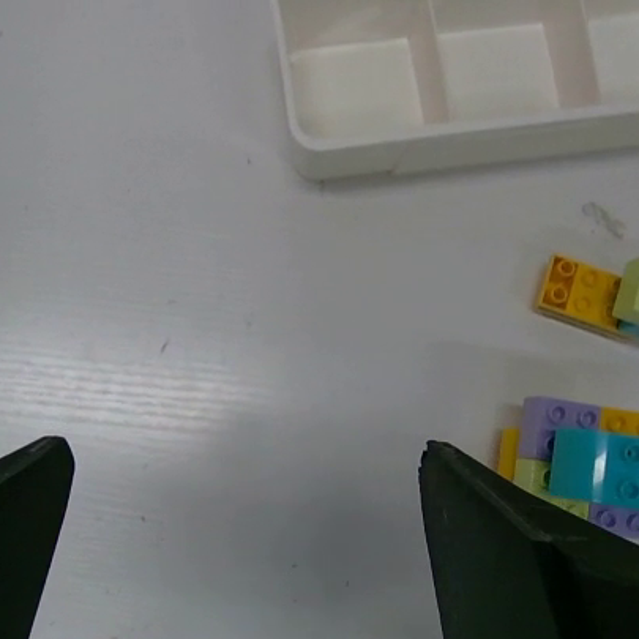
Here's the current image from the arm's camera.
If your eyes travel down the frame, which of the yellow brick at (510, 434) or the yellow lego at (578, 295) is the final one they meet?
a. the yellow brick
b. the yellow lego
a
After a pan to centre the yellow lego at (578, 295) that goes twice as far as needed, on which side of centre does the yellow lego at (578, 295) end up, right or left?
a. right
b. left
b
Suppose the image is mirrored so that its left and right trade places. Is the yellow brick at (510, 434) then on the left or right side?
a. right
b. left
b
